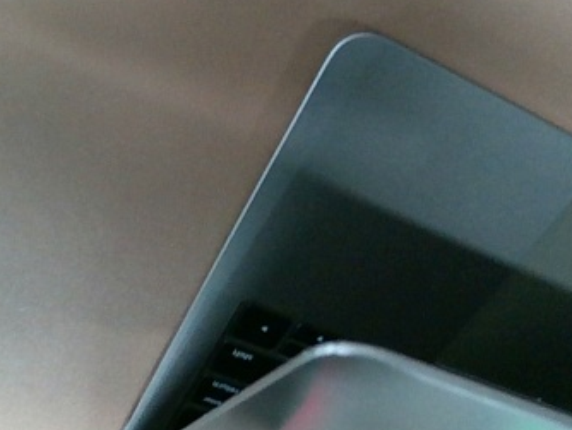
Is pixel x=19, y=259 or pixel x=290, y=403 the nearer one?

pixel x=290, y=403

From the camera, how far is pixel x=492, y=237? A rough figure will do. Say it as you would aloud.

two hundred three millimetres

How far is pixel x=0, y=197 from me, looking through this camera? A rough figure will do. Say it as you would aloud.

one hundred ninety-seven millimetres

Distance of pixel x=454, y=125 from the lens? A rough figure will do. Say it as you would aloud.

one hundred eighty-three millimetres

